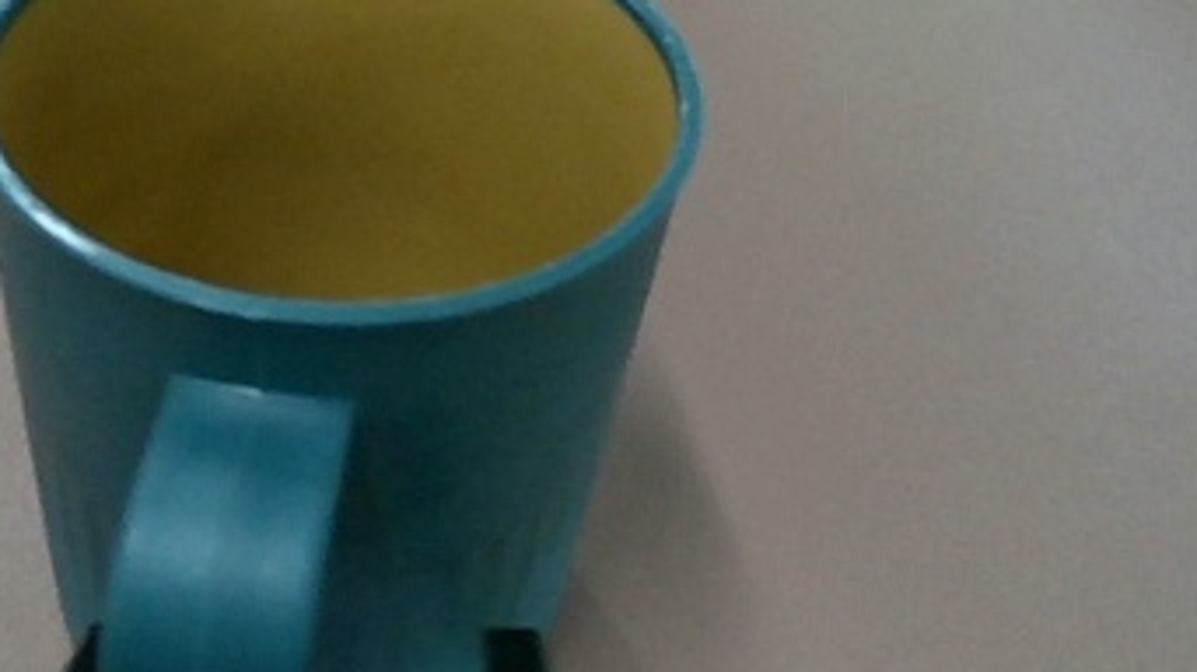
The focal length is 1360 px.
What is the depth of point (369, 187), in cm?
20.4
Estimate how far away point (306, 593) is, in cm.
11.1
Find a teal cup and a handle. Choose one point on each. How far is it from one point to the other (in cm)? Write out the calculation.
Teal cup: at (337, 152), depth ≈ 20.1 cm
Handle: at (229, 519), depth ≈ 11.2 cm
Offset across the image ≈ 3.3 cm
Depth offset = 20.1 − 11.2 = 8.9 cm
Distance = √(offset across the image² + depth offset²) = √(3.3² + 8.9²) = 9.5 cm
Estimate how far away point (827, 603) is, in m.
0.212
